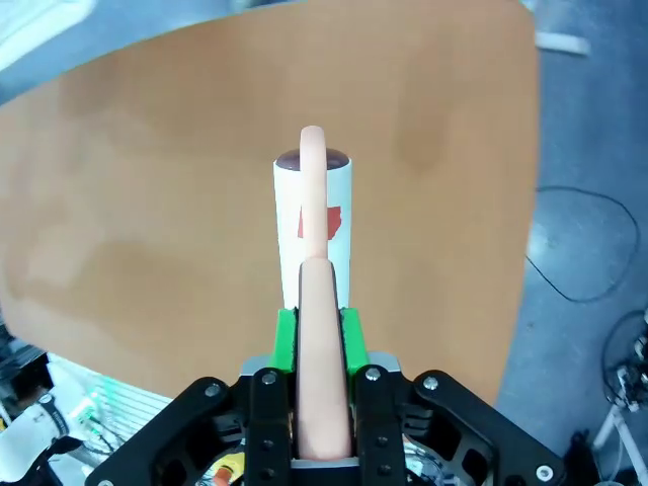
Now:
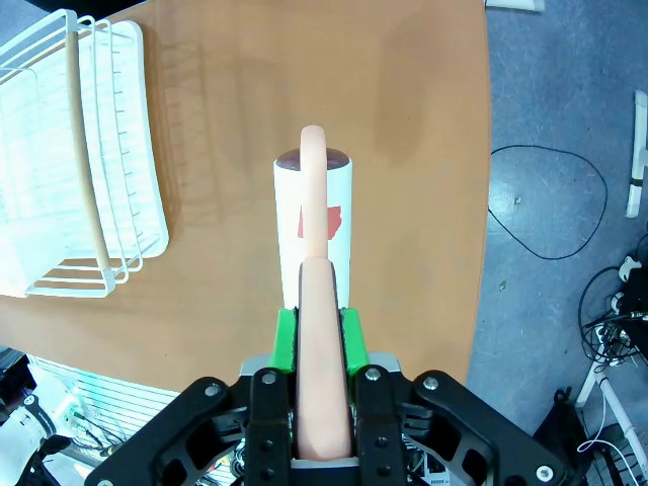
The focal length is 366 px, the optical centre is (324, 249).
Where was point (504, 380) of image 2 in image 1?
[523, 420]
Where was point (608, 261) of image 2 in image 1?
[634, 305]
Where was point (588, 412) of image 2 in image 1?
[604, 455]
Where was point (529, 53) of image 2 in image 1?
[568, 93]
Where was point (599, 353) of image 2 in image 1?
[619, 397]
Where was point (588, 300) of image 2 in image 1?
[613, 343]
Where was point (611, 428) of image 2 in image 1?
[625, 472]
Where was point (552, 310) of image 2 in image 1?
[576, 352]
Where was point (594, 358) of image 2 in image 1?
[614, 402]
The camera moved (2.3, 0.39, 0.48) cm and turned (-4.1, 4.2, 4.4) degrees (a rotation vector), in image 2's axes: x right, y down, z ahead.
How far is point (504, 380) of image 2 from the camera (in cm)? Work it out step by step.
In image 1: (523, 420)
Lens distortion: too large to triangulate
Depth by eye: about 147.3 cm
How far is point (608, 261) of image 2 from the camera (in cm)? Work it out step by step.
In image 1: (634, 305)
Lens distortion: too large to triangulate
Depth by eye: about 119.7 cm
